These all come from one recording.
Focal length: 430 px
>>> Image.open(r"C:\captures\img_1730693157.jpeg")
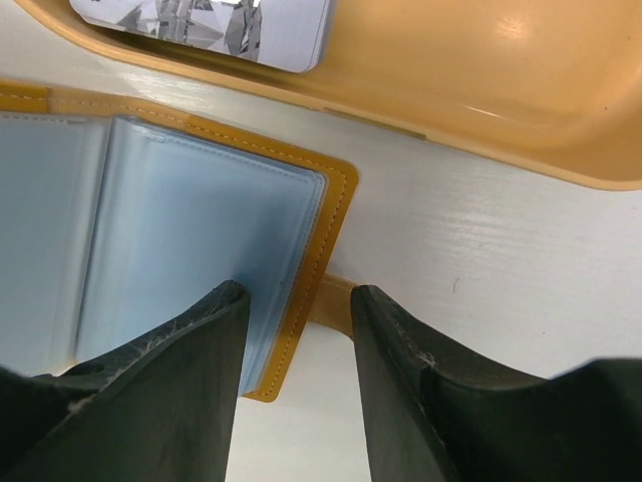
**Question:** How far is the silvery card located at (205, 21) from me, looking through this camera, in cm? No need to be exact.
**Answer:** 9

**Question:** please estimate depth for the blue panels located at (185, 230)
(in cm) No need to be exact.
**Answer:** 14

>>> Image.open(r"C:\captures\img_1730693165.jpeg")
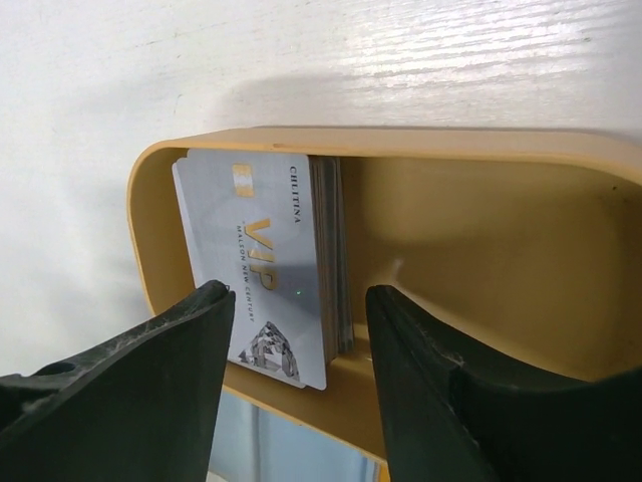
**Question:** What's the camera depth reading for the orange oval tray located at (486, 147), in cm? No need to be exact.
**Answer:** 10

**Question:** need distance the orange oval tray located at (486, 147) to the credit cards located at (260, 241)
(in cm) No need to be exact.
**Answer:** 8

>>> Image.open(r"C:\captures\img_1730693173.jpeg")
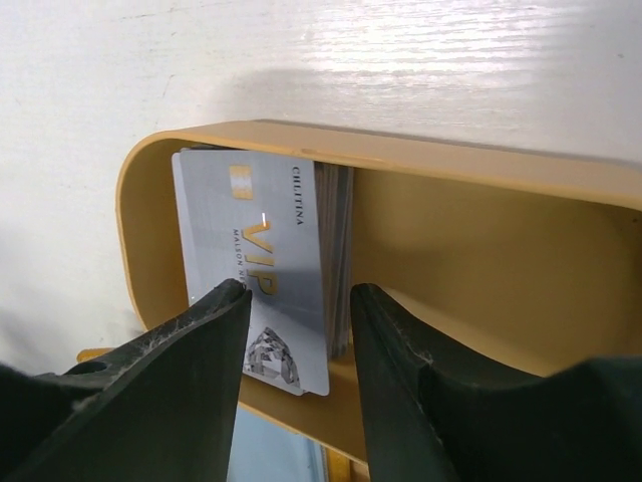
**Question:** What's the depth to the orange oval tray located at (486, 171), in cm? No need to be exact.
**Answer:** 10

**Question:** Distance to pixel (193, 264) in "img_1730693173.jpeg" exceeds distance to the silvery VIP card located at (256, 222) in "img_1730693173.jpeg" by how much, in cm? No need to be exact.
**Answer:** 2

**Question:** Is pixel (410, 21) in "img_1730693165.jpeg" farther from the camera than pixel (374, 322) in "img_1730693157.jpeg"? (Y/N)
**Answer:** Y.

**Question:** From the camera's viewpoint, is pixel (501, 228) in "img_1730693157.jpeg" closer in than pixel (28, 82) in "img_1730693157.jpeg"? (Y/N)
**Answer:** N.

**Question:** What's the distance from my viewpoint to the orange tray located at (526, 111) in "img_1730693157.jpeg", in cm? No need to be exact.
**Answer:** 14

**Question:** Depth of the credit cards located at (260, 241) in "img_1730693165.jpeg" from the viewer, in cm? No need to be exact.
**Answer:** 15

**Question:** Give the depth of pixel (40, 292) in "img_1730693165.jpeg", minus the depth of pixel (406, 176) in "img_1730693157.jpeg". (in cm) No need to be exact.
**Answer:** 22

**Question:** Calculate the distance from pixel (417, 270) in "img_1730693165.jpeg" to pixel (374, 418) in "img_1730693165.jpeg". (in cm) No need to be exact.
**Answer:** 6

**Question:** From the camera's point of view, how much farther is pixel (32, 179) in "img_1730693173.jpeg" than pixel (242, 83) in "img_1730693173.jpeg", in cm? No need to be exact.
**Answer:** 9

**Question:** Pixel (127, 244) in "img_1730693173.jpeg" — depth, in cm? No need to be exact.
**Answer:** 16

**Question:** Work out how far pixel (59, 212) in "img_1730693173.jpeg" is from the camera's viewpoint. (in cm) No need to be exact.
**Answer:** 26

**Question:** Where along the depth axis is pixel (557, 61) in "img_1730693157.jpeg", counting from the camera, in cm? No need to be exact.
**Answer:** 14

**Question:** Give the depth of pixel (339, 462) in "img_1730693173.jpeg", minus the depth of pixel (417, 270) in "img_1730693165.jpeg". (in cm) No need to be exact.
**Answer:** 4

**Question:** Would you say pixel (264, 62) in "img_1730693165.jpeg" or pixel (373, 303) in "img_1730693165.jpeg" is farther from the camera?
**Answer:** pixel (264, 62) in "img_1730693165.jpeg"

